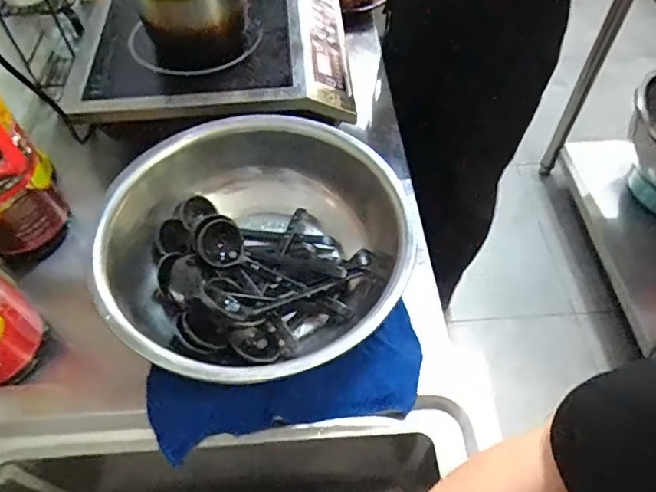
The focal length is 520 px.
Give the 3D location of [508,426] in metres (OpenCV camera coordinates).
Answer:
(0.518, 0.518, 1.489)

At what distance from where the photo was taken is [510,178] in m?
1.602

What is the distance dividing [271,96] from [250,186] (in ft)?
0.438

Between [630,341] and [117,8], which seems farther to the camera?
[630,341]

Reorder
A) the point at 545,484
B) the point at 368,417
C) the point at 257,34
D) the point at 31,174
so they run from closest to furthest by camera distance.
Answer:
the point at 545,484
the point at 368,417
the point at 31,174
the point at 257,34

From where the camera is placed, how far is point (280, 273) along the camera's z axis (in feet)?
2.144

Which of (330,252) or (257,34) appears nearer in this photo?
(330,252)

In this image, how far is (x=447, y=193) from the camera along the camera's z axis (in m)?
1.228

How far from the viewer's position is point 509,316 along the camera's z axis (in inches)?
58.60

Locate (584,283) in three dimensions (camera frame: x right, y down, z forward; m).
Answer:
(0.752, 0.111, 1.521)

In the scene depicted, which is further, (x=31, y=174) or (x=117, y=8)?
(x=117, y=8)

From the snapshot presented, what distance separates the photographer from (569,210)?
1564mm

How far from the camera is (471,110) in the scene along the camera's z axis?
103.2 cm

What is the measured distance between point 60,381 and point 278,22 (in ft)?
1.942

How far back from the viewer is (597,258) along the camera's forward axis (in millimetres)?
1543

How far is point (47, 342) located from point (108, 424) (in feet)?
0.554

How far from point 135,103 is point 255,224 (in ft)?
0.807

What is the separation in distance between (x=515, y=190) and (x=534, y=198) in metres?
0.067

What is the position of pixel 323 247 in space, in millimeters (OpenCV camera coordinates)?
(-7, 3, 688)

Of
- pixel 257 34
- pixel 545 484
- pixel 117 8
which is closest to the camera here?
pixel 545 484

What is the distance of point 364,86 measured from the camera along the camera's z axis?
90.9cm

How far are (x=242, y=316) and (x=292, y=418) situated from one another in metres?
0.125

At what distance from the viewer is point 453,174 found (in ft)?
3.888
